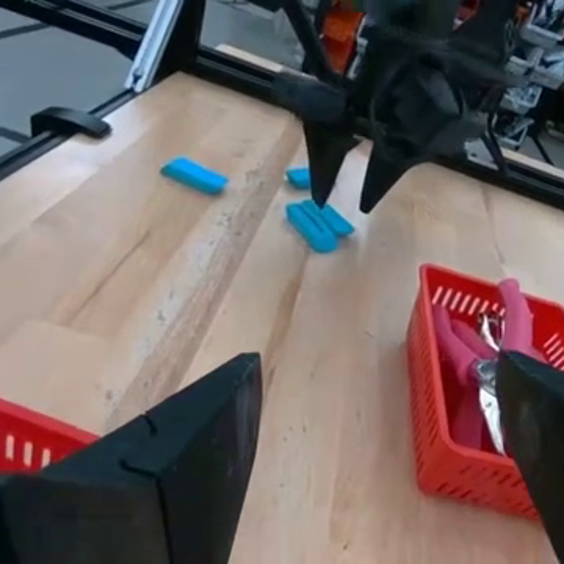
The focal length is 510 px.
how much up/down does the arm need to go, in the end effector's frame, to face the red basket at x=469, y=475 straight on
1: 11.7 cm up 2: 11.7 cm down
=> 2
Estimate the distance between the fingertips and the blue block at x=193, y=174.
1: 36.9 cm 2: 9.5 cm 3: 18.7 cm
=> 1
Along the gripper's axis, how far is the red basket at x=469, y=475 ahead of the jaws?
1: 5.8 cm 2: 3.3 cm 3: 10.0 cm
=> 3
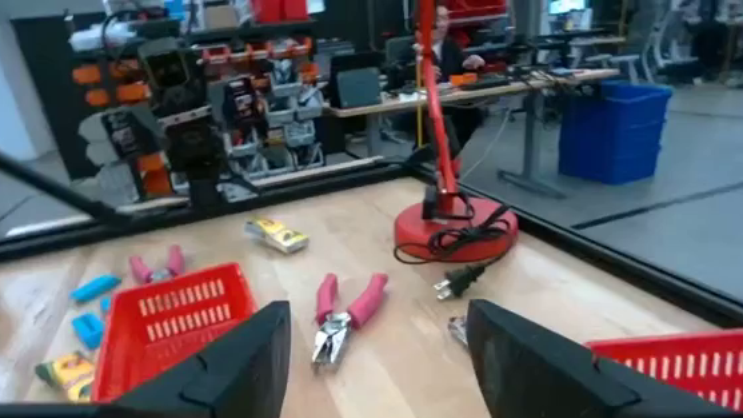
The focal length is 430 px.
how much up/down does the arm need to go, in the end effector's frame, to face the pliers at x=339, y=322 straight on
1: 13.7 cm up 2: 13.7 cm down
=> 2
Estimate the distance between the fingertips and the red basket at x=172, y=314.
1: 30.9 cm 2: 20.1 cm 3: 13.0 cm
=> 1
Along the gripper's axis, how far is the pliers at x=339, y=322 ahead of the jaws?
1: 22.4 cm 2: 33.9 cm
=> 1
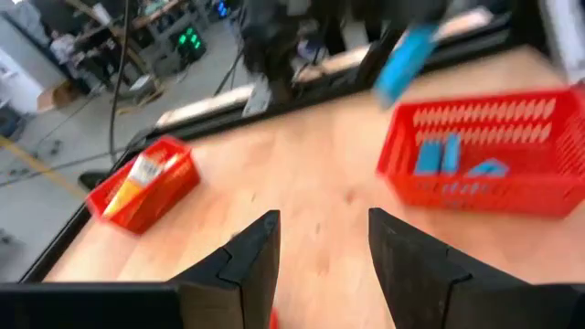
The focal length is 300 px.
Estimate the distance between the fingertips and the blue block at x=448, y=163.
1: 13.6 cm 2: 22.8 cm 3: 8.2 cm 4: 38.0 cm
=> 2
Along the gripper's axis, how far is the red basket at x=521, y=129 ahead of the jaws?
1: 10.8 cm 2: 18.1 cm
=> 2
